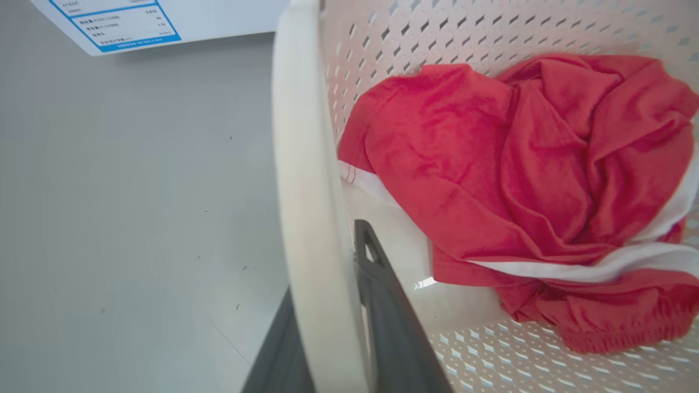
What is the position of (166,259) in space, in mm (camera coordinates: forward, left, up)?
(207, 142, -40)

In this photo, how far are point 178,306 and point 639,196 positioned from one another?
1.075 feet

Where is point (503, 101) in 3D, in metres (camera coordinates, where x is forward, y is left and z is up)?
(0.191, -0.113, 0.077)

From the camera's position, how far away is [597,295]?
16.3 centimetres

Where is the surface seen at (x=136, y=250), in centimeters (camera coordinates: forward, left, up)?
(20.3, 16.4, -3.3)

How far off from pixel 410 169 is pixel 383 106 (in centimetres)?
5.1

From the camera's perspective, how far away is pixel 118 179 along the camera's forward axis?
20.5cm

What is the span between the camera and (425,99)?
7.75 inches

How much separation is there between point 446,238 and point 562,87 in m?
0.13

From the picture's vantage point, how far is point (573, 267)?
0.17 metres

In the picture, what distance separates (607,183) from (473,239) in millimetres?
93

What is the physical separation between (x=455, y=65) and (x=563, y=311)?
0.604 ft

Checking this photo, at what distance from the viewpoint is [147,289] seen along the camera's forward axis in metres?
0.20

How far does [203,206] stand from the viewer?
0.706 feet

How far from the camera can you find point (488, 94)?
0.19 metres

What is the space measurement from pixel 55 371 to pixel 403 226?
0.28m

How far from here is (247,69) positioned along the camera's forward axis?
0.23 m

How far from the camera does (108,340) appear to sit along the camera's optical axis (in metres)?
0.19
